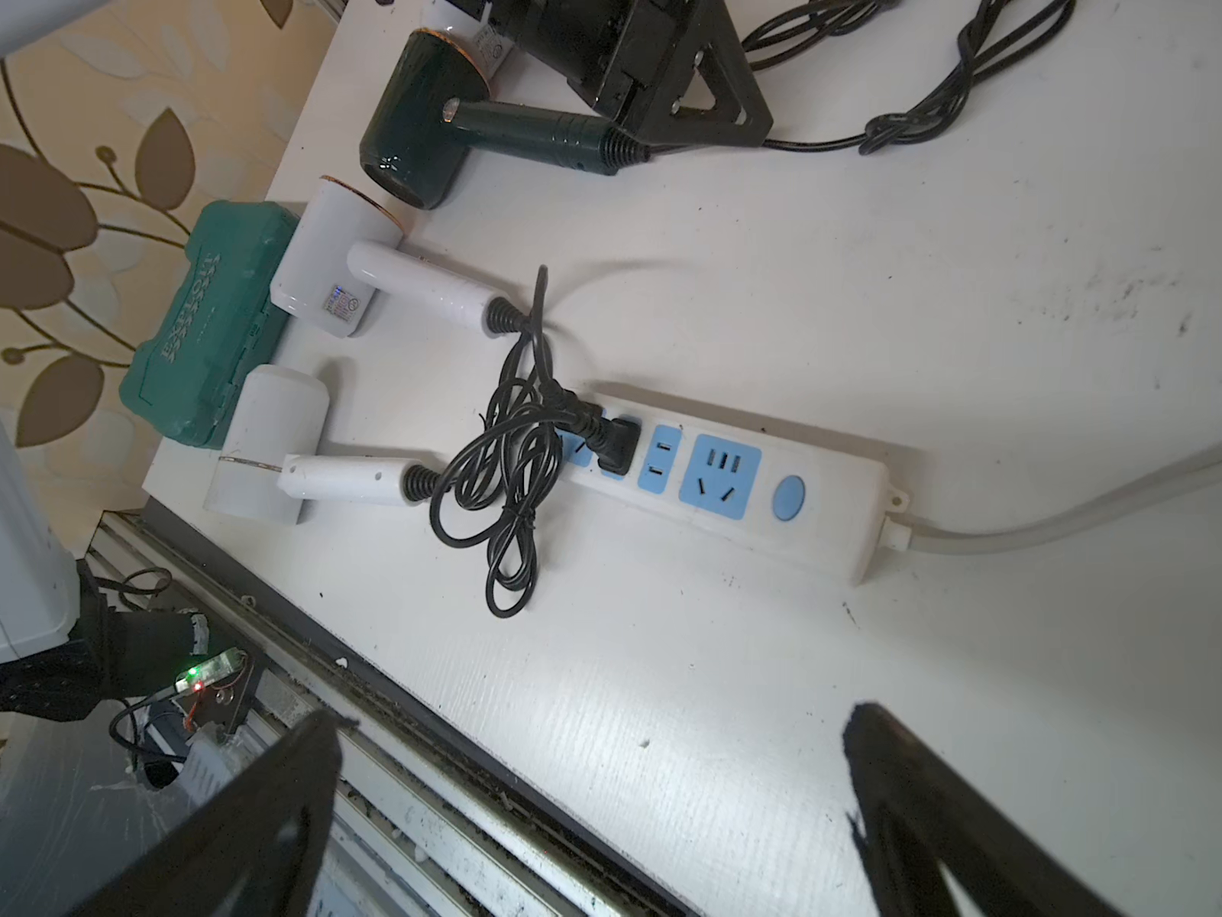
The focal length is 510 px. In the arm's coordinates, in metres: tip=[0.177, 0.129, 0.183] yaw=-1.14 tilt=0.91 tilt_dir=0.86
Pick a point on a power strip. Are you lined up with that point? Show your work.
Power strip: pixel (735, 477)
Spot straight below the gripper: (760, 684)
Offset right in the image ≈ 0.003 m
Offset up in the image ≈ 0.086 m
Image right, in the arm's axes = (cos(yaw), sin(yaw)) = (cos(-1.14), sin(-1.14)) = (0.418, -0.909)
Image up, in the arm's axes = (-sin(yaw), cos(yaw)) = (0.909, 0.418)
Move = offset right × image right + offset up × image up = 0.003 × (0.418, -0.909) + 0.086 × (0.909, 0.418) = (0.079, 0.033) m
Goal = tip + move = (0.177, 0.129) + (0.079, 0.033) = (0.256, 0.162) m
Length of the move = √(0.079² + 0.033²) = 0.086 m
Lined up (within 0.02 m)? 0.086 ≥ 0.02, so no
